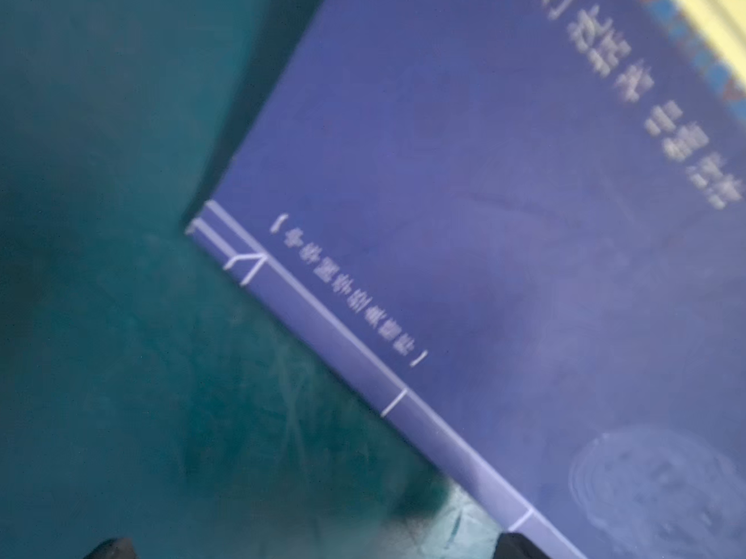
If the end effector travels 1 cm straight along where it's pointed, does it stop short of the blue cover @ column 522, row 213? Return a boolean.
True

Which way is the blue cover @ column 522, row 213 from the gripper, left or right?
Right

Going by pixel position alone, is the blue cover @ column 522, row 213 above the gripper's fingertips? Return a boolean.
True

